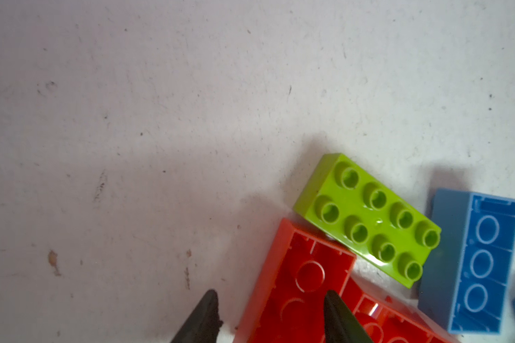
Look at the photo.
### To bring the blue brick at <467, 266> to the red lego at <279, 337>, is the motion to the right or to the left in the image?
Left

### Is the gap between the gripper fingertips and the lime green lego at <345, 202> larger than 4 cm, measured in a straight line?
Yes

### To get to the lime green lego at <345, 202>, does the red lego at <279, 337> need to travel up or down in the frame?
Up

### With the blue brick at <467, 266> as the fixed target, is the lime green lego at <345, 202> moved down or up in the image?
Down

